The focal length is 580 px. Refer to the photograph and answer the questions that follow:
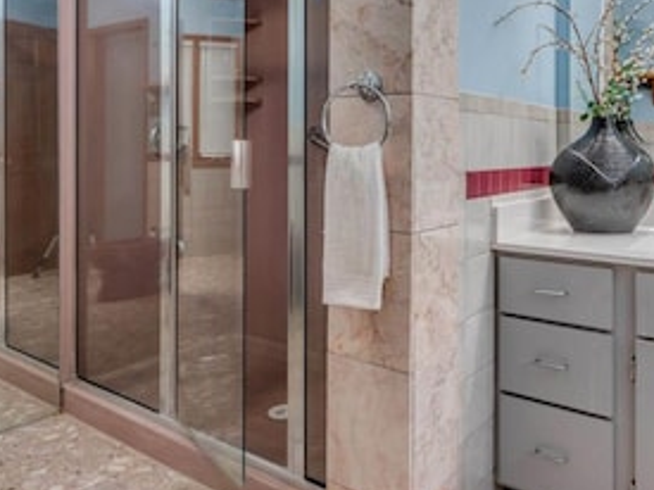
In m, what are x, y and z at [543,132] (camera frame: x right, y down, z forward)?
(0.78, -0.41, 1.93)

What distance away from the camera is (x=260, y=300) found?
207cm

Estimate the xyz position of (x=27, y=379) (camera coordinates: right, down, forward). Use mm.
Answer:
(-1225, 526, 2729)

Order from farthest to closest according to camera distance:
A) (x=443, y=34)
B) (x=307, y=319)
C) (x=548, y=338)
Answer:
(x=307, y=319)
(x=548, y=338)
(x=443, y=34)

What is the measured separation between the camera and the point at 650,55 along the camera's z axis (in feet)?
5.93

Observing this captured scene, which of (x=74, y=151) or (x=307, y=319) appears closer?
(x=307, y=319)

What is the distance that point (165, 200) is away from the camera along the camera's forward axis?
2.30 meters

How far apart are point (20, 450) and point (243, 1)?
177 centimetres

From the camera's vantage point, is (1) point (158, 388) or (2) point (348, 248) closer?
(2) point (348, 248)

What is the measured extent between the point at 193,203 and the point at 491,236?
1087 millimetres

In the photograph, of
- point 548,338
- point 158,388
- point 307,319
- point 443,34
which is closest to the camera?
point 443,34

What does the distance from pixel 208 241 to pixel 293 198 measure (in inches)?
15.8

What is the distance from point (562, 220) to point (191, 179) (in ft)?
4.43

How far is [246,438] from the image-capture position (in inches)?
76.4

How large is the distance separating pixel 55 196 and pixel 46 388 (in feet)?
2.59

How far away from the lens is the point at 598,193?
168cm

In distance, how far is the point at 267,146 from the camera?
203cm

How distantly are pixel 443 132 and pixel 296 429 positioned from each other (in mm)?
1065

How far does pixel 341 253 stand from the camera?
135 centimetres

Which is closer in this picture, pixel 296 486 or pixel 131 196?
pixel 296 486

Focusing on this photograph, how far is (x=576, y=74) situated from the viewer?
199cm

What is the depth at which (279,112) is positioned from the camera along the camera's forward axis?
198 cm

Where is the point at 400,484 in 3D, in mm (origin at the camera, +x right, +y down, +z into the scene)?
(181, 526, 1391)
